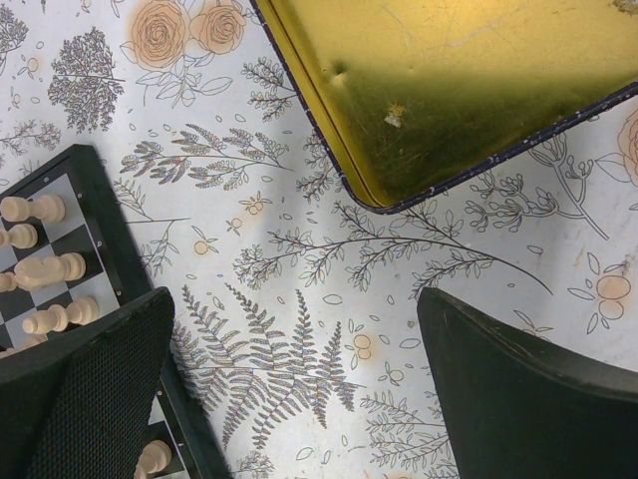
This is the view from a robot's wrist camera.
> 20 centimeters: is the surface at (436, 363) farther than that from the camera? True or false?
false
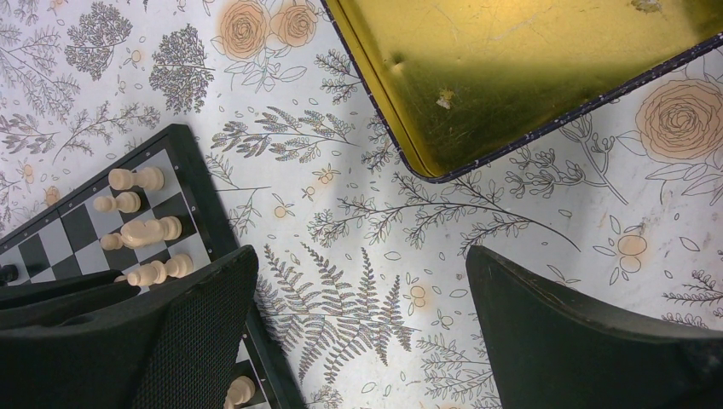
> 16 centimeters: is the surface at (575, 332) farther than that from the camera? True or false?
false
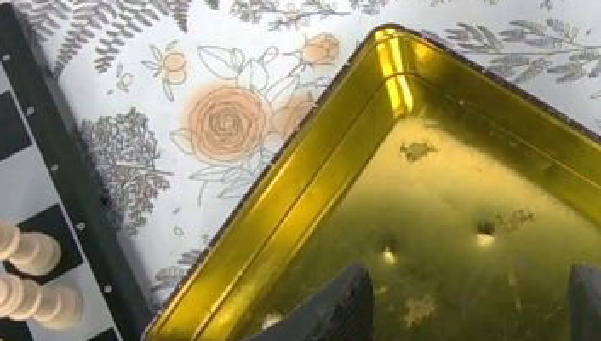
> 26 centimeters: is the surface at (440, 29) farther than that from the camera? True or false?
true
